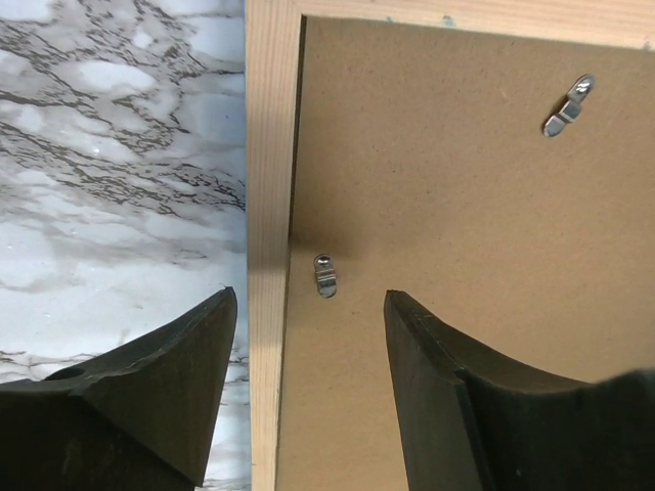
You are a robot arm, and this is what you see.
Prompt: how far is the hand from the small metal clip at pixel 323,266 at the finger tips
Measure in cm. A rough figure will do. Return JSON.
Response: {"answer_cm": 3}

